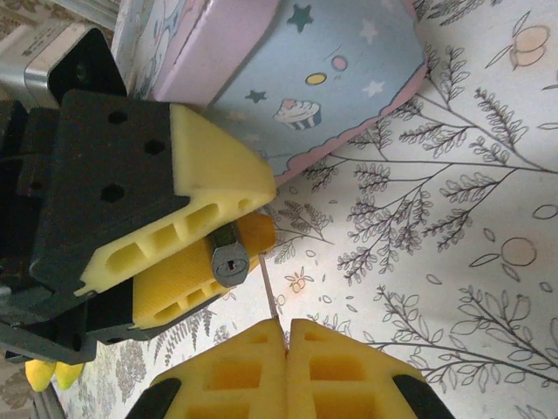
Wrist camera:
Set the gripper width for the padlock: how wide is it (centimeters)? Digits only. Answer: 1.3
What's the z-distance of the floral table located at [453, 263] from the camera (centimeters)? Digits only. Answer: 11.6
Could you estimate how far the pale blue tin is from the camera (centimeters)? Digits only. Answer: 10.9
